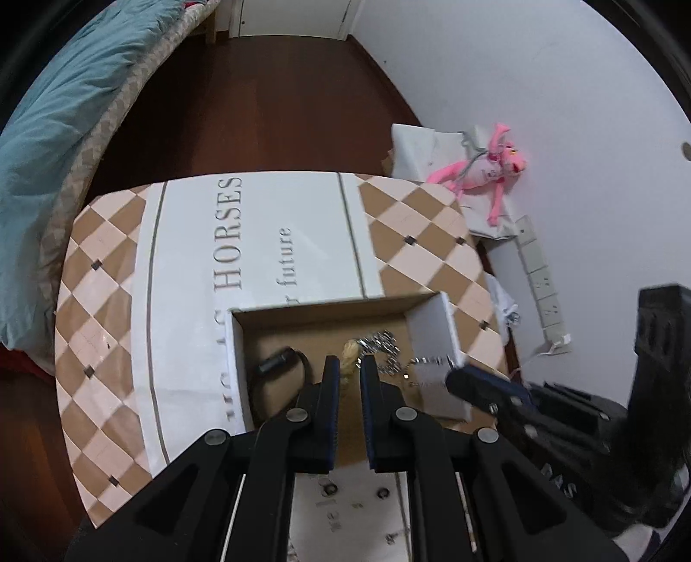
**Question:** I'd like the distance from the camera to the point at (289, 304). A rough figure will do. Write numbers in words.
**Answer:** Eighteen centimetres.

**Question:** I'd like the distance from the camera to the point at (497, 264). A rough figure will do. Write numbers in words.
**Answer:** Eighty-two centimetres.

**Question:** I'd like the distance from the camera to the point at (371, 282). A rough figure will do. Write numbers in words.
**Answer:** Twenty-nine centimetres.

